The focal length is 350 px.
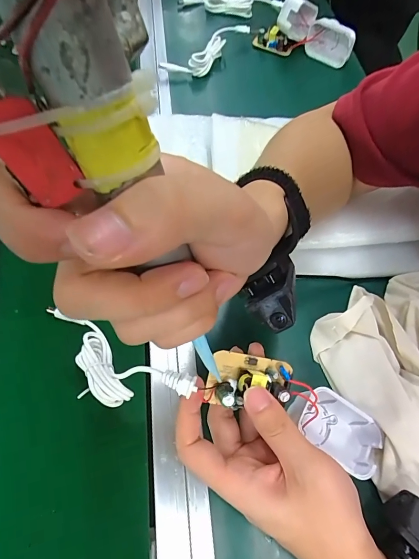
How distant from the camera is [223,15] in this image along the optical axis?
2.135 feet

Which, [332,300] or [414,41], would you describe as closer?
[332,300]

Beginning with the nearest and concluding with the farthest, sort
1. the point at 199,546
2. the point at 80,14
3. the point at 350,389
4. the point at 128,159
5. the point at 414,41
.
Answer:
the point at 80,14, the point at 128,159, the point at 199,546, the point at 350,389, the point at 414,41

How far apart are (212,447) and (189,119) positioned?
406 mm

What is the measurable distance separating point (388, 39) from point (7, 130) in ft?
3.438

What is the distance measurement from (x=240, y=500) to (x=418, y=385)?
162mm

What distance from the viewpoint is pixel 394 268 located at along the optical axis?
0.346 meters

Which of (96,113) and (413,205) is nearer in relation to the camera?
(96,113)

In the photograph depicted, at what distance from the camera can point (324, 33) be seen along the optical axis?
1.889 ft

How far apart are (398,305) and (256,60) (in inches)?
18.07

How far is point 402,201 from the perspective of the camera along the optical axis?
37.2 cm

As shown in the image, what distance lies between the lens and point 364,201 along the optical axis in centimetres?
37.0

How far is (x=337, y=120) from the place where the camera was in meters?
0.320

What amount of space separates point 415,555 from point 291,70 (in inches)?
24.84

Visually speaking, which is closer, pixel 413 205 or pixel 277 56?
pixel 413 205

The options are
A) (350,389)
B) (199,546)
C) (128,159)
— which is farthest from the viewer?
(350,389)

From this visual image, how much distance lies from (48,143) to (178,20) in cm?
66.1

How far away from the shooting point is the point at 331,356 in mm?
296

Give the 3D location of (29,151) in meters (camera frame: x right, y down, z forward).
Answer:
(-0.049, -0.034, 0.105)

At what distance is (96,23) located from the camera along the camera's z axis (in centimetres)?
9.0

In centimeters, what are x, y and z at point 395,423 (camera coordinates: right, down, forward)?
(13.7, 10.6, 23.9)

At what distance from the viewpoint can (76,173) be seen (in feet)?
0.373

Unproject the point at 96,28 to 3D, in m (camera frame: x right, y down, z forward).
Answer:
(-0.026, -0.058, 0.091)
